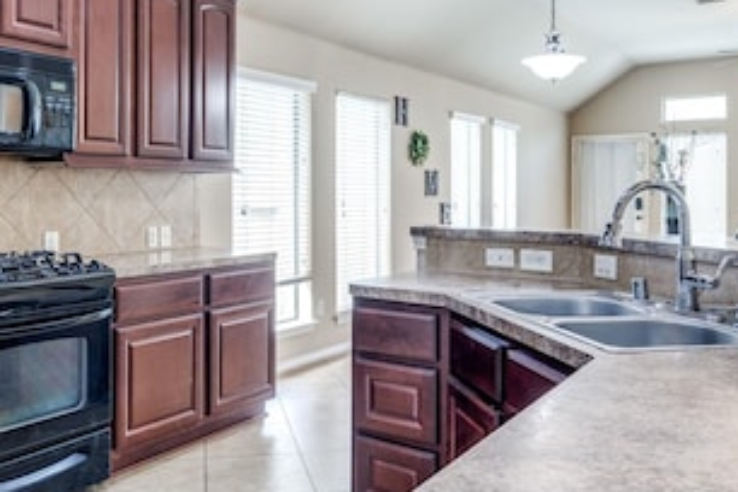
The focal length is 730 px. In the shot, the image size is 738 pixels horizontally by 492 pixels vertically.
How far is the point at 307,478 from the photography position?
3.28 meters

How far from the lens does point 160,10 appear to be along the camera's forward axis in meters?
3.62

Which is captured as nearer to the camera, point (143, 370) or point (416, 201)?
point (143, 370)

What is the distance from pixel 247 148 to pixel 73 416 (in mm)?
2263

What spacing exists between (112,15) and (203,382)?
186 centimetres

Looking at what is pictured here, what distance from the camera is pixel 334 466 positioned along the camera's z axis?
343 centimetres

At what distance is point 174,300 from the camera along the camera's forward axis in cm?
342

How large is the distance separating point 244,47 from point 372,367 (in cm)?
266

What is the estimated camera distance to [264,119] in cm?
482

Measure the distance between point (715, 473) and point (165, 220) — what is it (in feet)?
11.6

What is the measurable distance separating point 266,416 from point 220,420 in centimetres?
42

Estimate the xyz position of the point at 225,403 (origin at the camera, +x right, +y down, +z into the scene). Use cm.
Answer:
(-76, 82, 375)

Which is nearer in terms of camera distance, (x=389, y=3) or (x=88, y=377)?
(x=88, y=377)

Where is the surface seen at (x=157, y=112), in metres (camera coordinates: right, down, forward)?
(-1.10, -0.69, 3.65)

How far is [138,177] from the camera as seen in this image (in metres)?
3.92

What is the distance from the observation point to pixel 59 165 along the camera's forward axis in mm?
3448

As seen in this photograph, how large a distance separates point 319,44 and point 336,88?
36 centimetres

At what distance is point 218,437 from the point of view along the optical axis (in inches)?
148

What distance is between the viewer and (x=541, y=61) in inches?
171

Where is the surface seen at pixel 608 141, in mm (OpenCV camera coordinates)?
(3098, -1387, 9760)

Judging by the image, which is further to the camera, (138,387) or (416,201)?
(416,201)

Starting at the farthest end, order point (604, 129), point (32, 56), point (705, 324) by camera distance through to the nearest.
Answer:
point (604, 129)
point (32, 56)
point (705, 324)

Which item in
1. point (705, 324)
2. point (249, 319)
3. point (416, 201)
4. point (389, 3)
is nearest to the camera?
point (705, 324)
